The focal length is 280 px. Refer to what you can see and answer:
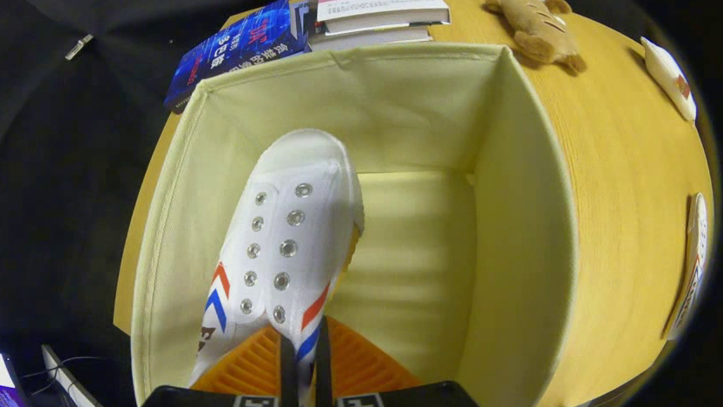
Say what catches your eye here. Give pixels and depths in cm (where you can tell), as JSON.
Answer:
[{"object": "open storage box", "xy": [527, 231], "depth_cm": 13.3}, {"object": "white shoe", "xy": [291, 231]}]

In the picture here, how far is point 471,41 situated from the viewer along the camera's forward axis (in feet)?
1.147

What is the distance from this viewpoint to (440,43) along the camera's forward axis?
12.5 cm

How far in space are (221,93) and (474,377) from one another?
296mm

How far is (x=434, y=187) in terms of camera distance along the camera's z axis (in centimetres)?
28.0

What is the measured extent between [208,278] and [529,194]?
0.200 m

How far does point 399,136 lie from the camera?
0.218m

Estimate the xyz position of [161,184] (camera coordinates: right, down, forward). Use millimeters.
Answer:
(-109, -13, 129)

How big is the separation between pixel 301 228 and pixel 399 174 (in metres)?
0.176

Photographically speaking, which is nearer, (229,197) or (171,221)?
(171,221)

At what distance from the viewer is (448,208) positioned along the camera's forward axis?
0.270 meters

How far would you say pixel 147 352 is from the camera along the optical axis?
102mm

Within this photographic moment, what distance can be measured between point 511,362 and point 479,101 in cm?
17.5

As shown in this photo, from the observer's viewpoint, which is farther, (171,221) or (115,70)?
(115,70)

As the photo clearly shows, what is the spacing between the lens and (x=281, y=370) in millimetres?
86

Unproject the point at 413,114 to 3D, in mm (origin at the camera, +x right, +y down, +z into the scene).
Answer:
(38, -70, 188)

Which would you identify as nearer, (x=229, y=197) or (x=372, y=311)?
(x=229, y=197)

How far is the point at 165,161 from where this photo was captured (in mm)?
133
